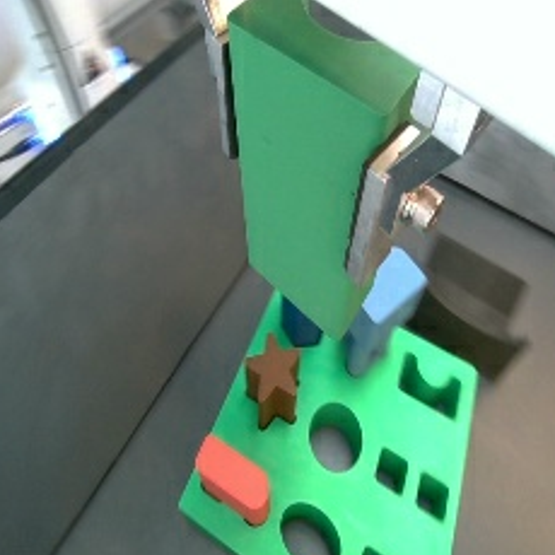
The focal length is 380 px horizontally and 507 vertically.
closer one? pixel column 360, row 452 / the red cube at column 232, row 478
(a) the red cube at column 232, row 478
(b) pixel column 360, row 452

a

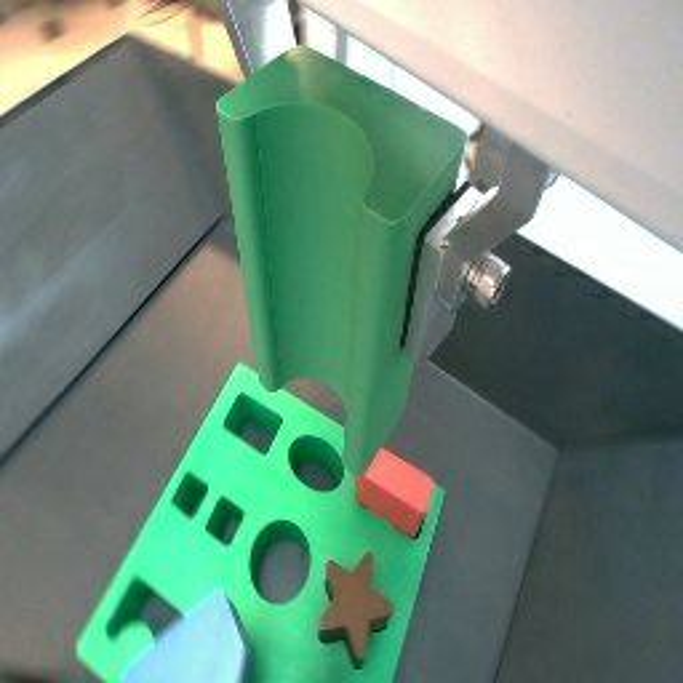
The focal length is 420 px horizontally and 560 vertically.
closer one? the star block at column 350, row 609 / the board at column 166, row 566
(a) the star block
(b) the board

a

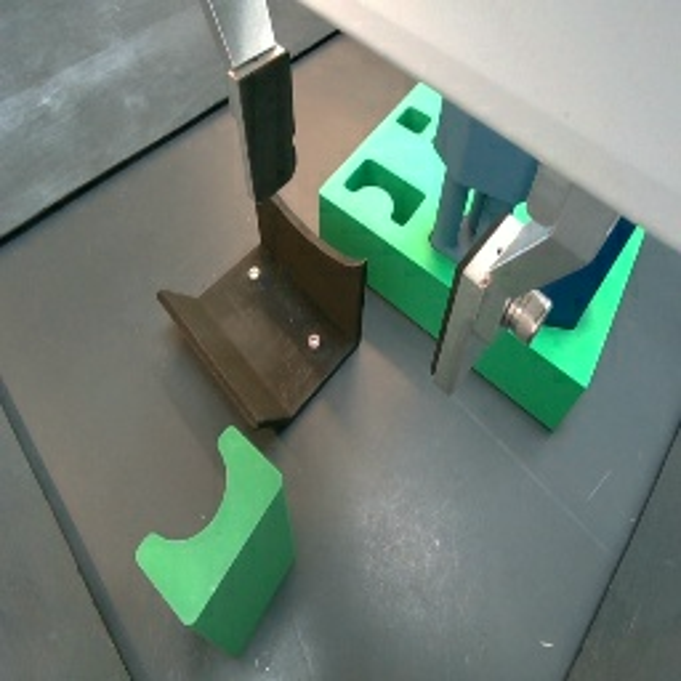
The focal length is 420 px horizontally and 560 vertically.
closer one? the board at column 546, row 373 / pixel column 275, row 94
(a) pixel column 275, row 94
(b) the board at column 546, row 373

a

